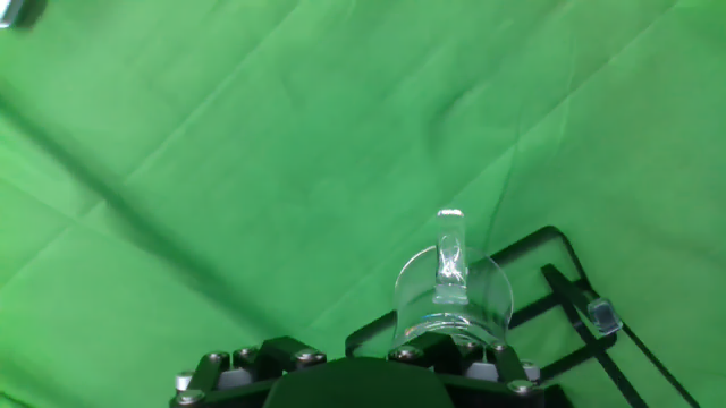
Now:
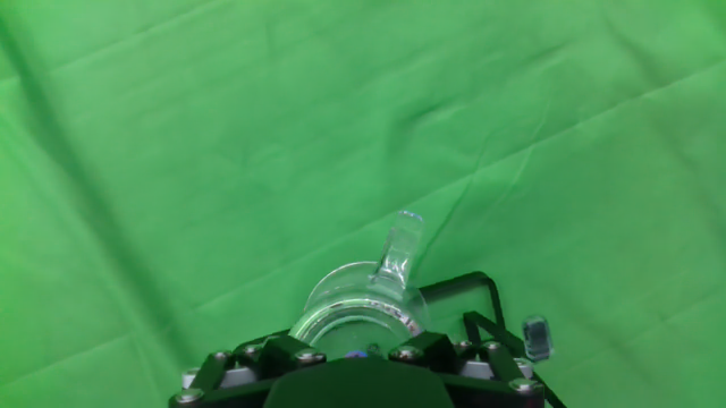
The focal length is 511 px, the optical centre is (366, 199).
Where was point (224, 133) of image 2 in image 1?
[280, 181]
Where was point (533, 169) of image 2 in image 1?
[575, 117]
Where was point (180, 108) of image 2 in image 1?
[237, 173]
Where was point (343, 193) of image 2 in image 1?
[399, 197]
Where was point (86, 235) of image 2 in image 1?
[202, 296]
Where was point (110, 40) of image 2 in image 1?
[160, 138]
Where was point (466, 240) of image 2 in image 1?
[526, 202]
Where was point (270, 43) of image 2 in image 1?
[292, 92]
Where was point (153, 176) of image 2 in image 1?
[236, 235]
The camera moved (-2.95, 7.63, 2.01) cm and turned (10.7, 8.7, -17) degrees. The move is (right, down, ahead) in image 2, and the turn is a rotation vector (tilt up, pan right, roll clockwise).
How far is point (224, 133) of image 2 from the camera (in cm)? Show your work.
In image 1: (280, 181)
Lens distortion: small
Without the rotation = (280, 181) rotated by (-10.7, -8.7, 17) degrees = (193, 239)
Shift in y = 239 - 133 = 106 px
Pixels from centre = 239 - 199 = 40 px
Depth = (focal length * move down - pixels from centre * move ahead) / shift = (511 * 7.63 - 40 * 2.01) / 106 = (3898.93 - 80.4) / 106 = 3818.53 / 106 = 36.0 cm
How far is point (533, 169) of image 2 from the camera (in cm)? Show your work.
In image 1: (575, 117)
Lens distortion: small
Without the rotation = (575, 117) rotated by (-10.7, -8.7, 17) degrees = (490, 264)
Shift in y = 264 - 169 = 95 px
Pixels from centre = 264 - 199 = 65 px
Depth = (focal length * move down - pixels from centre * move ahead) / shift = (511 * 7.63 - 65 * 2.01) / 95 = (3898.93 - 130.65) / 95 = 3768.28 / 95 = 39.7 cm
